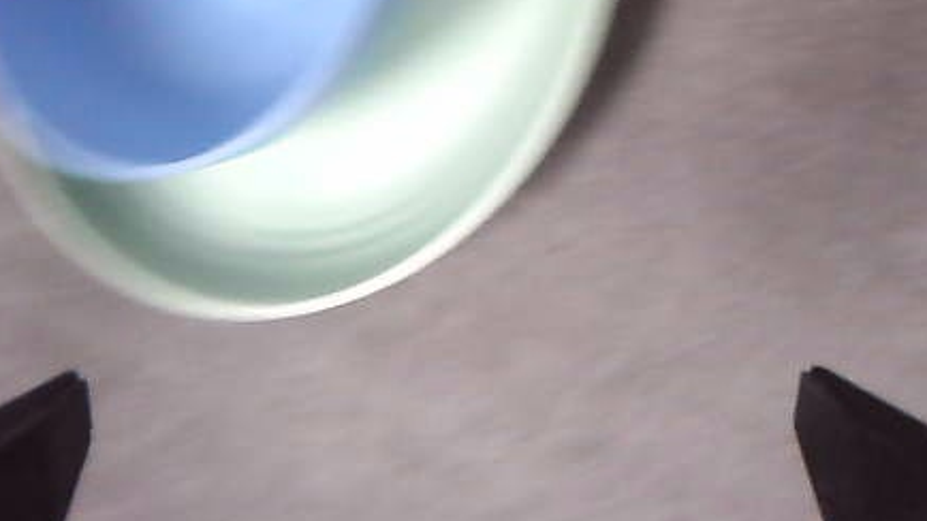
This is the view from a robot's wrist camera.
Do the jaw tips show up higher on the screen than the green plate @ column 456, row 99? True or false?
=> False
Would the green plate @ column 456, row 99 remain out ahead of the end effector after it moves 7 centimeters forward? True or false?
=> True
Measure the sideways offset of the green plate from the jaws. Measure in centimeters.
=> 0.3 right
